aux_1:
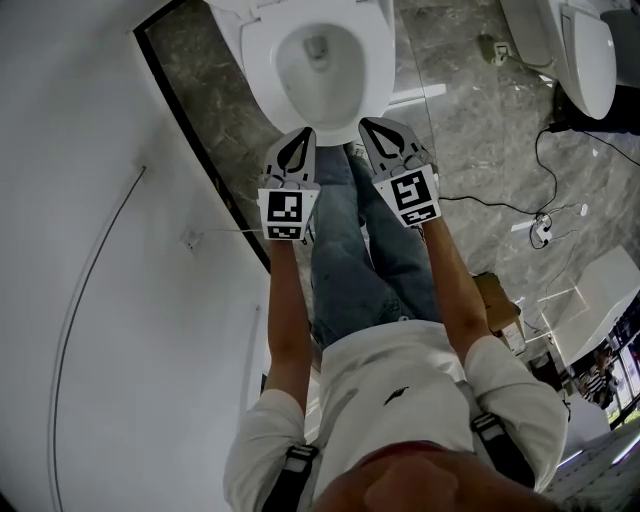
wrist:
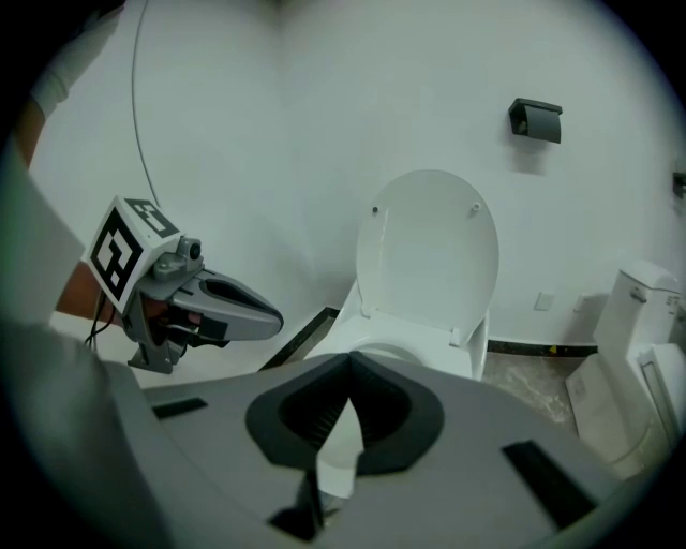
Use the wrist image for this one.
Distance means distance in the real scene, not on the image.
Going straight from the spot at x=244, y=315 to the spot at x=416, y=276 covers 39.4 cm.
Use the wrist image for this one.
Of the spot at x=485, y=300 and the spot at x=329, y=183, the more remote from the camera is the spot at x=329, y=183.
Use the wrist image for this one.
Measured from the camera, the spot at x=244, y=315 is 11.4 cm away.
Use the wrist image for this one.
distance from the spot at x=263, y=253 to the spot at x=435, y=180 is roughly 74.5 cm
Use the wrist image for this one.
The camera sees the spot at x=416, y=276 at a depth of 40.5 cm.
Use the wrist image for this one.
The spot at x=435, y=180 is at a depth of 31.9 cm.
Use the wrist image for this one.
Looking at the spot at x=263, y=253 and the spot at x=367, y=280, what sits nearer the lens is the spot at x=367, y=280.
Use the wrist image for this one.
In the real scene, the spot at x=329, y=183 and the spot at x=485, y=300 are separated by 80.1 cm, point to point.
